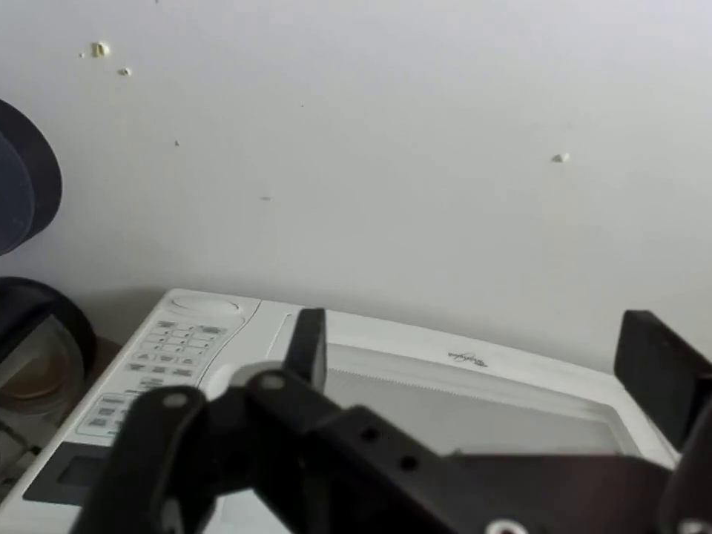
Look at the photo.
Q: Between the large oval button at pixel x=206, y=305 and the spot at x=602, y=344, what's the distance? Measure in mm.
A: That's roughly 428 mm.
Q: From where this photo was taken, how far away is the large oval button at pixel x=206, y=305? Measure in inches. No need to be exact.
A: I'd say 21 in.
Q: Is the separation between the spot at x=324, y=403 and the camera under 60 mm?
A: no
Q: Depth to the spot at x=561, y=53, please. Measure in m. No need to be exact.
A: Roughly 0.47 m from the viewpoint.
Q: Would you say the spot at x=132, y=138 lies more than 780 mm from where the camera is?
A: no
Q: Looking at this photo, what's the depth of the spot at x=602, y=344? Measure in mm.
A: Depth: 599 mm.
